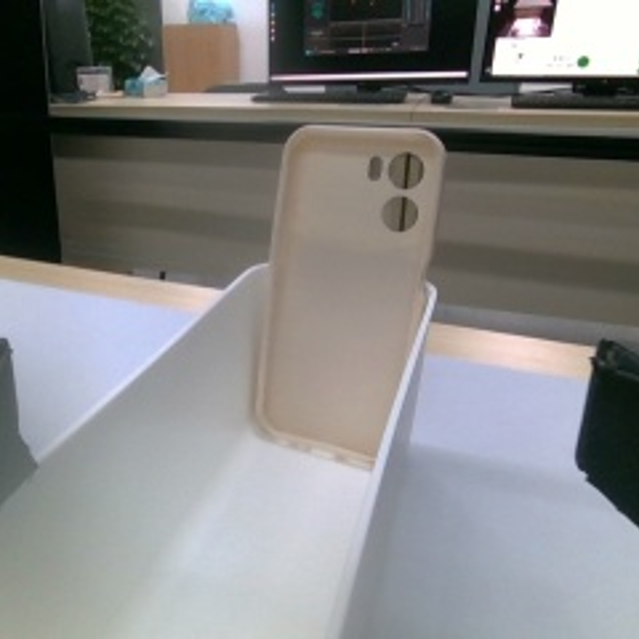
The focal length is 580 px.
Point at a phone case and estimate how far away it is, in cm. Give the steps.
Position in the image: (347, 294)
Opposite edges: (324, 447), (367, 128)
Apparent span = sqrt((367 - 324)**2 + (447 - 128)**2) = 322 px
True span ~ 16.7 cm
Depth = focal length * true span / apparent span = 580 * 16.7 / 322 = 30.1 cm
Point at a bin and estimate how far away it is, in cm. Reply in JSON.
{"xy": [214, 533], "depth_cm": 26.6}
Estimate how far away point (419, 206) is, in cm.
28.0
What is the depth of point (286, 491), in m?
0.289
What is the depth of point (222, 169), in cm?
161.6
